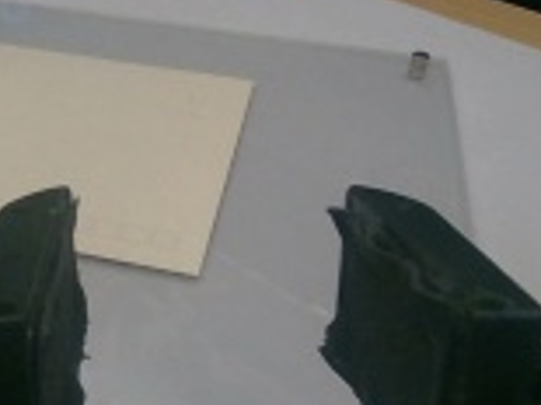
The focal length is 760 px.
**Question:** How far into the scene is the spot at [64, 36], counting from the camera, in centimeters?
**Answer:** 36.7 centimeters.

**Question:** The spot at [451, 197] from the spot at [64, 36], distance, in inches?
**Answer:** 7.8 inches.

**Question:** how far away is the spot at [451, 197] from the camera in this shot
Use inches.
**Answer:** 12.0 inches.

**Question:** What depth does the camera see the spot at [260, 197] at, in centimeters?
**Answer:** 28.6 centimeters.

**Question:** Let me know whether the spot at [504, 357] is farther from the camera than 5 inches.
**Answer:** No.

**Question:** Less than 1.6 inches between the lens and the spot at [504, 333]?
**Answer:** No.

